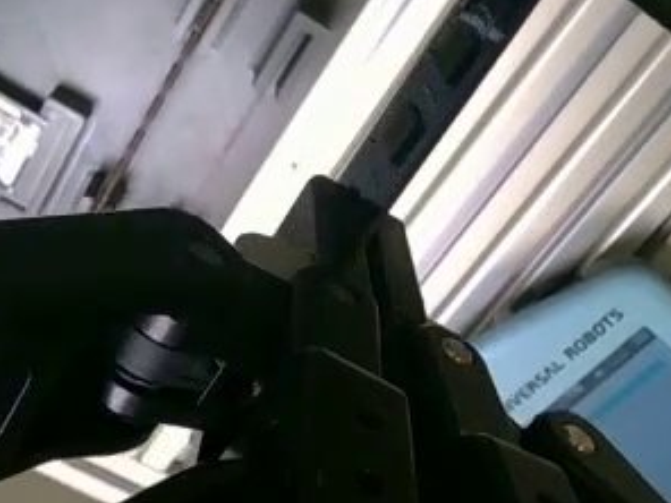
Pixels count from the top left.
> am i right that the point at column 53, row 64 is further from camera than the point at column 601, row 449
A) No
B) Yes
B
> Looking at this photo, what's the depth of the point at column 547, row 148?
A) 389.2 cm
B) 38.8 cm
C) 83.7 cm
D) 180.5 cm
B
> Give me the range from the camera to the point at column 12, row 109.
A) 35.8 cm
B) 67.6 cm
A
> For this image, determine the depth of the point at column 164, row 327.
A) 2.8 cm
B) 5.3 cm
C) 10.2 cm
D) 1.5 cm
C
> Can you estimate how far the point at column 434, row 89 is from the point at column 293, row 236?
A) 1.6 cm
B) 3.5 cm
B
